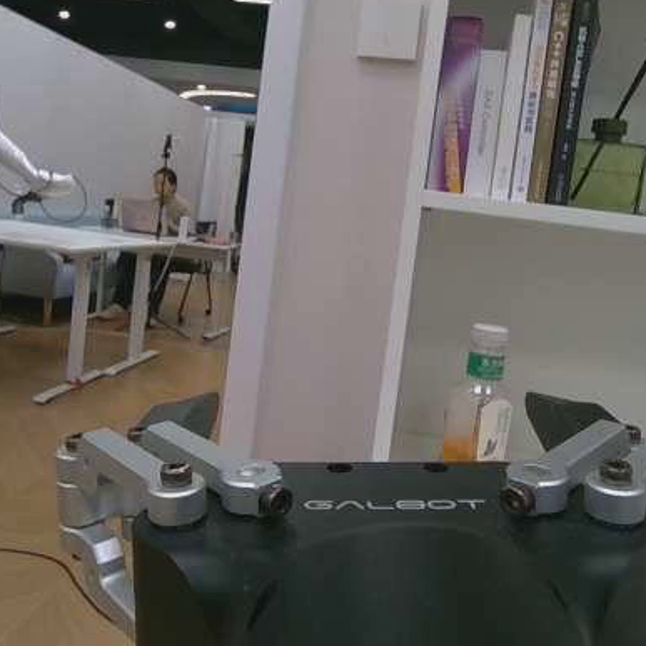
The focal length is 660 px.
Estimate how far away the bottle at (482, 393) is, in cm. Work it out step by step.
Physical span ≈ 5.7 cm
Endpoints: (453, 391), (505, 395)
Apparent span = √((505 - 453)² + (395 - 391)²) = 52 px
Depth = focal length × physical span / apparent span = 660 × 5.7 / 52 = 72.3 cm
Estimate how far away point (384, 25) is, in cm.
94.5
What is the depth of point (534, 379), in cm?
92.8
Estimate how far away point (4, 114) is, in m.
4.53
